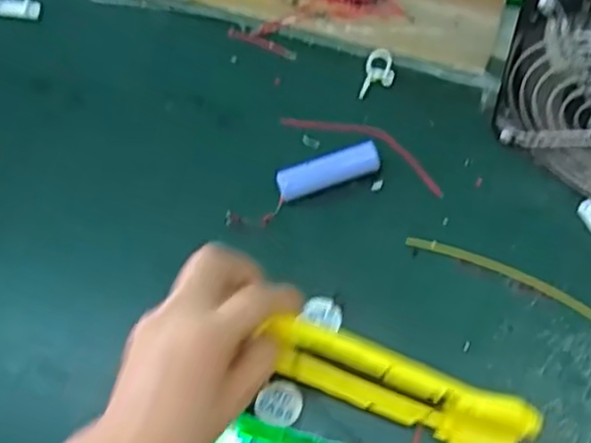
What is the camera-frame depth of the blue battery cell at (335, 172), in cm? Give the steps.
Opposite edges: (277, 189), (380, 156)
Physical size across the view ~ 7.0 cm
Size in the image = sqrt((380 - 277)**2 + (189 - 156)**2) = 108 px
Focal length ~ 710 px
Depth = focal length * physical size / size in the image = 710 * 7.0 / 108 = 46.0 cm
